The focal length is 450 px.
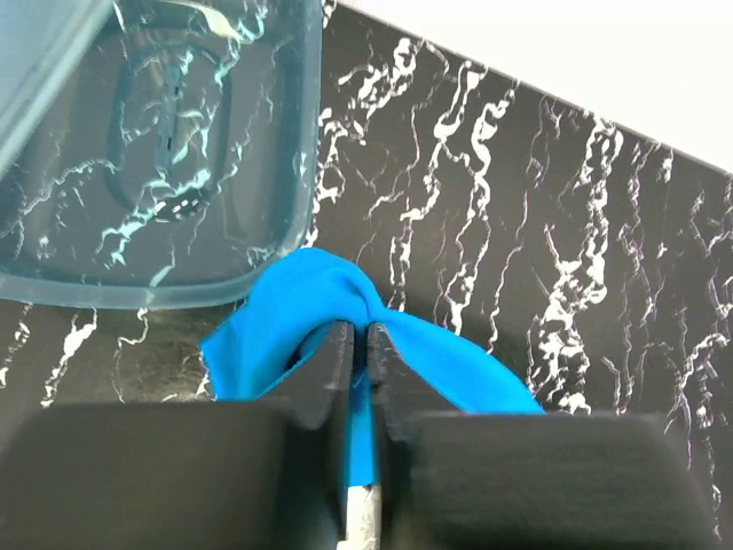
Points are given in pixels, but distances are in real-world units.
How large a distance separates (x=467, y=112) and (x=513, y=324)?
0.222 metres

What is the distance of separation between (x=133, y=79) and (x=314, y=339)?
37.6 cm

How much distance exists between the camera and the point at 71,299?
0.891 feet

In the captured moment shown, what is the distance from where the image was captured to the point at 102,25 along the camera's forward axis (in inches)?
15.95

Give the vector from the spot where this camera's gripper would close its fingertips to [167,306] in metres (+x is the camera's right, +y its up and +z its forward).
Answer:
(-0.127, 0.002, 0.136)

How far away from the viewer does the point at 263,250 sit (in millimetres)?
383

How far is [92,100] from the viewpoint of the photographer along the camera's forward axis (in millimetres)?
386

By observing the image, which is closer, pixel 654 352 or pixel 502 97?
pixel 654 352

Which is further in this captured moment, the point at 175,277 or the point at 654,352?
the point at 654,352

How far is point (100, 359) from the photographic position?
13.32 inches

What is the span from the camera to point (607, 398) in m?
0.409

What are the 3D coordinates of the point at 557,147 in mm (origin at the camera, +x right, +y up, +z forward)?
(201, 140, 471)

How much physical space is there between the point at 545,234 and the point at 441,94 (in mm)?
178

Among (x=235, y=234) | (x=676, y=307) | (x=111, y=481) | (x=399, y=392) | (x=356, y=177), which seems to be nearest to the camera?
(x=111, y=481)

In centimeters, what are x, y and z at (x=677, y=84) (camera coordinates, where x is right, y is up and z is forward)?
(31.3, 19.7, 44.7)

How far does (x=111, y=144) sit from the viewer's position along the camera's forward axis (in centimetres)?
38.0

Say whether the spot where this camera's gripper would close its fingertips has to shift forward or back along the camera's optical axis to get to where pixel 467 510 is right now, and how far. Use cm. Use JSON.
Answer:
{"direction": "back", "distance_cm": 11.3}

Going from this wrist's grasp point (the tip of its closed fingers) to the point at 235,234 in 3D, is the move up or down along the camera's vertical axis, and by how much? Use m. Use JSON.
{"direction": "up", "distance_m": 0.058}

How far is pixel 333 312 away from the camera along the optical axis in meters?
0.143

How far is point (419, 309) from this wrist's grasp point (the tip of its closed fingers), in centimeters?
25.2

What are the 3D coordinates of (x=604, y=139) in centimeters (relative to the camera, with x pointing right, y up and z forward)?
(25.9, 15.4, 48.7)

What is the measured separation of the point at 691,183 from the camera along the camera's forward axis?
49.4 cm

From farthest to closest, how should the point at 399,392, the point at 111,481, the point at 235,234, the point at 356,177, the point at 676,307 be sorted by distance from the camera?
the point at 676,307 > the point at 356,177 > the point at 235,234 > the point at 399,392 > the point at 111,481

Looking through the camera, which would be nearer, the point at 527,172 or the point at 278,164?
the point at 278,164

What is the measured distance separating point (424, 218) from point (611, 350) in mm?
218

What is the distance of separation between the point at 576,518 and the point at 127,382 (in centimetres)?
37.1

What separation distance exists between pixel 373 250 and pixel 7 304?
291 millimetres
